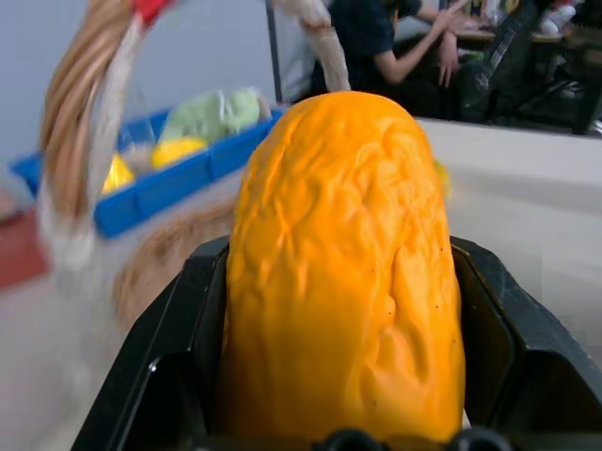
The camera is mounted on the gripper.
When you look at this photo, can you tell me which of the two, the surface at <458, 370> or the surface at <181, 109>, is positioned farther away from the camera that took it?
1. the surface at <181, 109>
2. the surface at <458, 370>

1.

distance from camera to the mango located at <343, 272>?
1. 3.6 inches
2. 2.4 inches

2.

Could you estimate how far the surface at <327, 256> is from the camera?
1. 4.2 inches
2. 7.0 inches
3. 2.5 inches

3.

